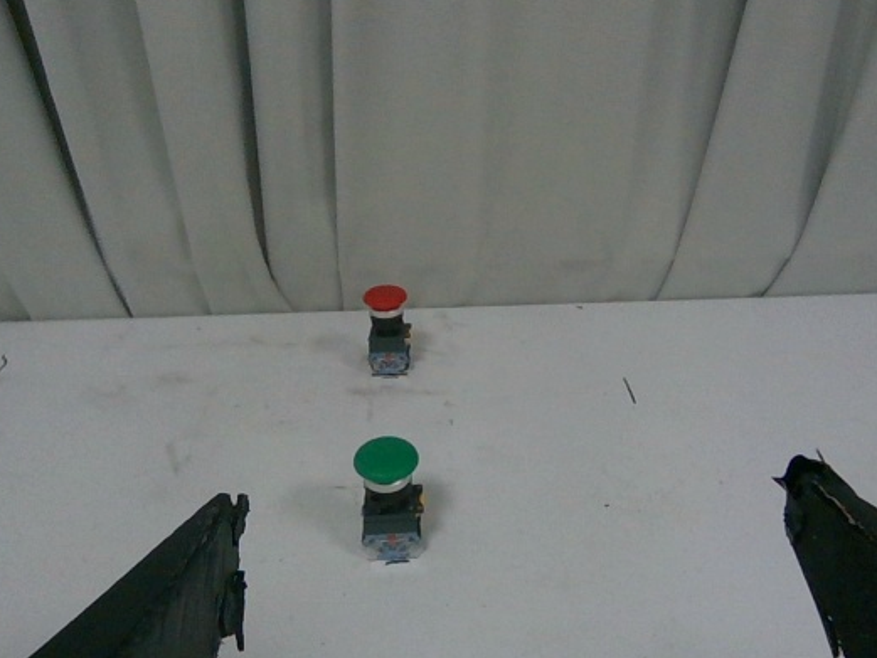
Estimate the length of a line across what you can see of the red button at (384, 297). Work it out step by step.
Actual size: about 3.6 cm
Edge pixels: (364, 297), (406, 297)
Size in the image = 406 - 364 = 42 px
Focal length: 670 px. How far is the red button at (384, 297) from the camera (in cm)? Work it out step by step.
Distance from the camera = focal length * actual size / size in the image = 670 * 3.6 / 42 = 57.4 cm
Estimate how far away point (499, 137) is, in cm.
59.3
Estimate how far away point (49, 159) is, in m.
0.595
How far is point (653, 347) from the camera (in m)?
0.632
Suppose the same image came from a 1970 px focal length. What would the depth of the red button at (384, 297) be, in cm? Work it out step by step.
Distance from the camera = focal length * actual size / size in the image = 1970 * 3.6 / 42 = 168.9 cm
